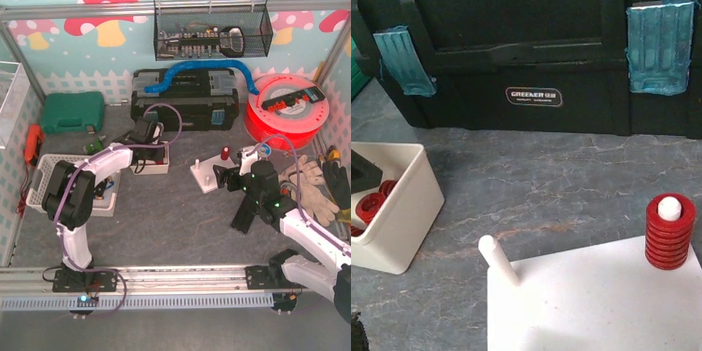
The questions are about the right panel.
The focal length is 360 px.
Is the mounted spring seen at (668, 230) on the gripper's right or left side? right
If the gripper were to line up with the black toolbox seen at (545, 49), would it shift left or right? right
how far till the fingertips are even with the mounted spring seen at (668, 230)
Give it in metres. 0.120 metres
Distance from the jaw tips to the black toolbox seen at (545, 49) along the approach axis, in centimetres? 24.9 centimetres
